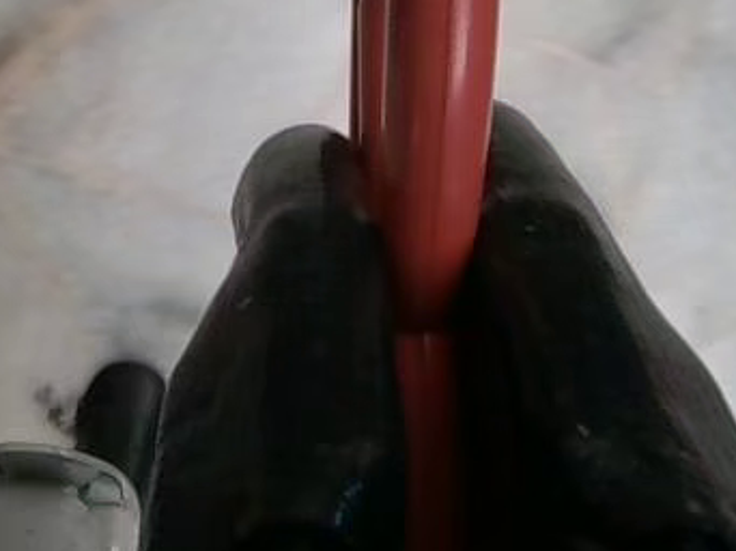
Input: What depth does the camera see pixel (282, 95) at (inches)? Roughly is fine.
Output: 26in
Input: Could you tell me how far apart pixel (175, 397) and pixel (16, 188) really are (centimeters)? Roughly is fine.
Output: 63cm
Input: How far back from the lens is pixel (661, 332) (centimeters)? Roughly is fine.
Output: 6cm
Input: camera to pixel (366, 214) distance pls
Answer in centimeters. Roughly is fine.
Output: 7cm
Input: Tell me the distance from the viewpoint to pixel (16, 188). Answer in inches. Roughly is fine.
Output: 25in
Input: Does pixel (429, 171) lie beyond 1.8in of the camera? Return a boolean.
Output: true
